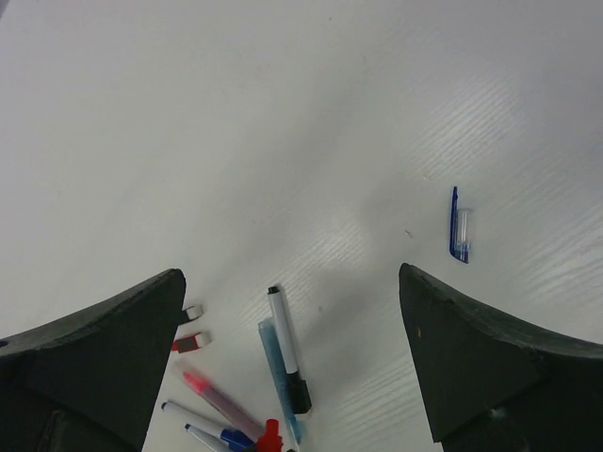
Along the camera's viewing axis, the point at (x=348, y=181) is 27.6cm out.
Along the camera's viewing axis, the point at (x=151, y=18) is 32.9cm out.
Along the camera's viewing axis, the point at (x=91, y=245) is 38.2cm out.
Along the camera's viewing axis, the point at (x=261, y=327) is 30.8cm out.
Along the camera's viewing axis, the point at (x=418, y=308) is 12.5cm out.
